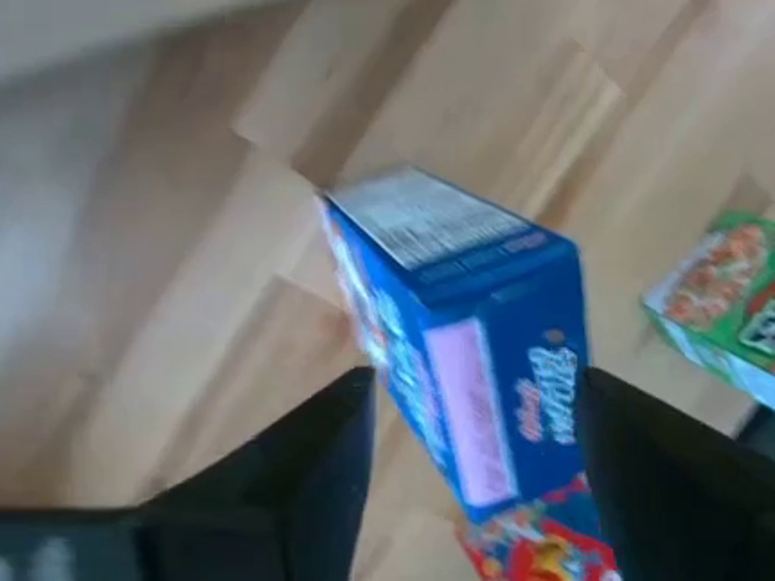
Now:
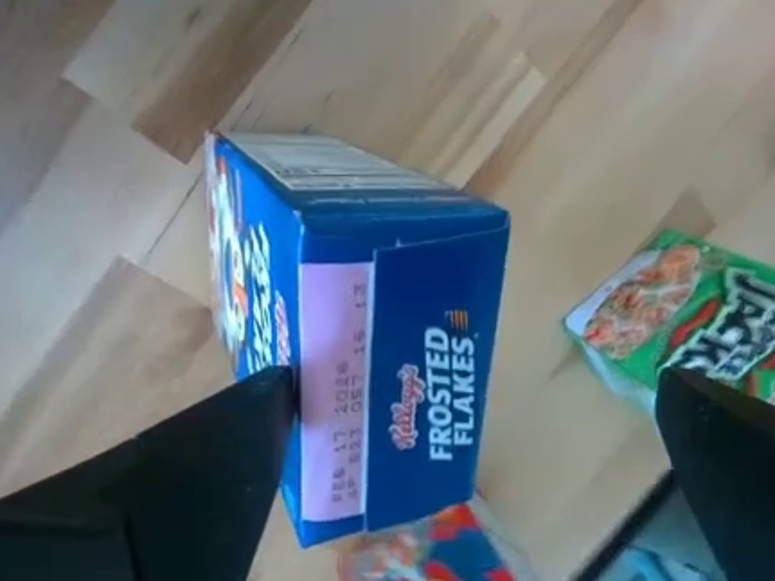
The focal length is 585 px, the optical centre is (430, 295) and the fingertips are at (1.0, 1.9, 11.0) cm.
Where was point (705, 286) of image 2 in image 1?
[773, 261]
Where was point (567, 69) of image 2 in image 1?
[638, 78]
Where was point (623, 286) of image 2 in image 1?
[695, 266]
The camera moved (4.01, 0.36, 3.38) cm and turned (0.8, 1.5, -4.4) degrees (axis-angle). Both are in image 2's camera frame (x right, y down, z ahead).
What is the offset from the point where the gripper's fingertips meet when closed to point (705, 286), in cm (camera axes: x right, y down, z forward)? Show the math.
In image 1: (773, 261)
Lens distortion: small
Corrected for the turn = (773, 261) rotated by (-0.8, -1.5, 4.4) degrees = (754, 295)
Shift in x = 754 - 705 = 49 px
Pixels from centre = 754 - 430 = 324 px
Depth = (focal length * move right - pixels from centre * move ahead) / shift = (585 * 4.01 - 324 * 3.38) / 49 = (2345.85 - 1095.12) / 49 = 1250.73 / 49 = 25.5 cm
Right of the camera = (x - centre x) * depth / focal length = (705 - 430) * 25.5 / 585 = 12.0 cm
Down from the camera = (y - centre y) * depth / focal length = (286 - 295) * 25.5 / 585 = -0.4 cm
From the fingertips = (right, down, depth) - fingertips = (12.0, -0.4, 25.5) - (1.0, 1.9, 11.0) = (11.0, -2.3, 14.5) cm
Between the fingers? no
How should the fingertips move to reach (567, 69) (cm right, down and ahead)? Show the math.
In image 1: (638, 78)
Lens distortion: small
Corrected for the turn = (638, 78) rotated by (-0.8, -1.5, 4.4) degrees = (635, 105)
Shift in x = 635 - 567 = 68 px
Pixels from centre = 635 - 430 = 205 px
Depth = (focal length * move right - pixels from centre * move ahead) / shift = (585 * 4.01 - 205 * 3.38) / 68 = (2345.85 - 692.9) / 68 = 1652.95 / 68 = 24.3 cm
Right of the camera = (x - centre x) * depth / focal length = (567 - 430) * 24.3 / 585 = 5.7 cm
Down from the camera = (y - centre y) * depth / focal length = (69 - 295) * 24.3 / 585 = -9.4 cm
From the fingertips = (right, down, depth) - fingertips = (5.7, -9.4, 24.3) - (1.0, 1.9, 11.0) = (4.7, -11.3, 13.3) cm
Between the fingers? no
